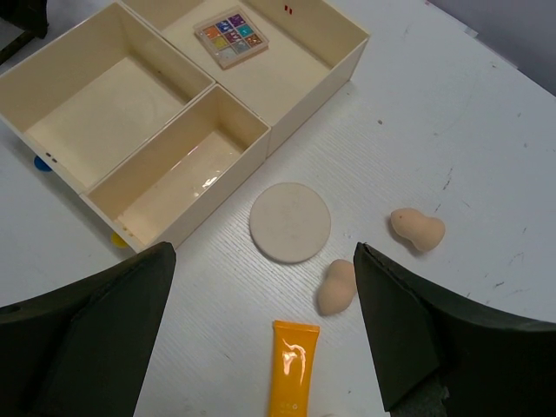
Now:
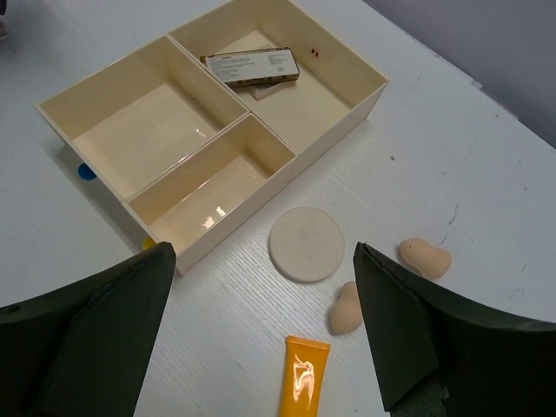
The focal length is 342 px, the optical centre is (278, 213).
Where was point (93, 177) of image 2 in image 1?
[49, 170]
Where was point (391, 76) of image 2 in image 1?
[372, 29]
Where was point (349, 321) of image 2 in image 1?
[339, 301]
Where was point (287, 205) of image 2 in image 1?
[268, 182]
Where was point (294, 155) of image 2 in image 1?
[267, 128]
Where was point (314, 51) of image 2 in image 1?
[287, 8]
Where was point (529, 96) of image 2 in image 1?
[529, 41]
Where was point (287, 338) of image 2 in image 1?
[274, 323]
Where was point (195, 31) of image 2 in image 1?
out of view
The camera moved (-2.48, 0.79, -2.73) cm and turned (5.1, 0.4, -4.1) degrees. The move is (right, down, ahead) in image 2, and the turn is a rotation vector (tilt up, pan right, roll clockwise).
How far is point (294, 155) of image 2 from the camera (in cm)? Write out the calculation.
Match in image 1: (267, 128)
Lens distortion: small
Corrected for the turn = (267, 128) rotated by (-5.1, -0.4, 4.1) degrees = (270, 159)
Parallax in x = 270 - 294 = -24 px
Pixels from centre = 270 - 278 = -8 px
Depth = (focal length · move right - pixels from centre · move ahead) / parallax = (342 · (-2.48) - (-8) · (-2.73)) / (-24) = (-848.16 - 21.84) / (-24) = -870 / (-24) = 36.2 cm
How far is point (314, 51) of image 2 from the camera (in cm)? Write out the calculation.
Match in image 1: (287, 8)
Lens distortion: small
Corrected for the turn = (287, 8) rotated by (-5.1, -0.4, 4.1) degrees = (297, 48)
Parallax in x = 297 - 314 = -17 px
Pixels from centre = 297 - 278 = 19 px
Depth = (focal length · move right - pixels from centre · move ahead) / parallax = (342 · (-2.48) - 19 · (-2.73)) / (-17) = (-848.16 - (-51.87)) / (-17) = -796.29 / (-17) = 46.8 cm
